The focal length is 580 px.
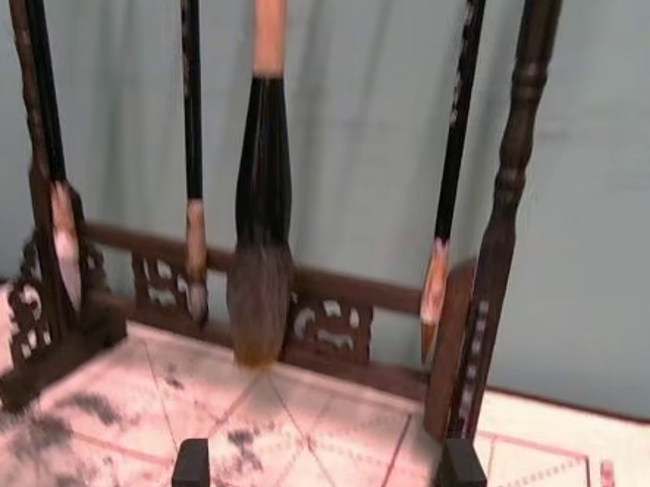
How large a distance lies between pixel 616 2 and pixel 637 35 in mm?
20

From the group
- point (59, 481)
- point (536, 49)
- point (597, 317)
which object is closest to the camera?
point (536, 49)

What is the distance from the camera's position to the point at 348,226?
0.383 meters

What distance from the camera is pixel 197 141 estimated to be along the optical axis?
26.7cm

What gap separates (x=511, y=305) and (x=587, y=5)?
173 mm

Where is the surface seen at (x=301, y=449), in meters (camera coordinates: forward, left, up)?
(0.310, 0.013, -0.113)

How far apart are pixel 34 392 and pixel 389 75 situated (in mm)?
283

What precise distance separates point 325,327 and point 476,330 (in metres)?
0.077

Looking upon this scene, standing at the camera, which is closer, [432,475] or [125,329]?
[432,475]

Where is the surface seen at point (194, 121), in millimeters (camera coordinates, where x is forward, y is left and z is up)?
(263, 59, 55)

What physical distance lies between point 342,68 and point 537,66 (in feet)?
0.517

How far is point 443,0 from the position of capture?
0.325 m

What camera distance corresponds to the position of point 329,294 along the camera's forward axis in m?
0.281

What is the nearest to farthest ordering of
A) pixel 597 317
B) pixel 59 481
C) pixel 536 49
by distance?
pixel 536 49 < pixel 59 481 < pixel 597 317

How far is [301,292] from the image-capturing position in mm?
284

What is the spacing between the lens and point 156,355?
15.22 inches

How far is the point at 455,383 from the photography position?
0.846 feet

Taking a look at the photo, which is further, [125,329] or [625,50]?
[125,329]

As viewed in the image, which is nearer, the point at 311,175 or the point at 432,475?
the point at 432,475

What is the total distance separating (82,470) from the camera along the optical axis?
287 millimetres

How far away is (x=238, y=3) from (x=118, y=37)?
93 mm

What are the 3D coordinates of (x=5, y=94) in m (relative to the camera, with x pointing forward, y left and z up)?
(0.436, 0.245, 0.114)

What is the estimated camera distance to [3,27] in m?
0.418
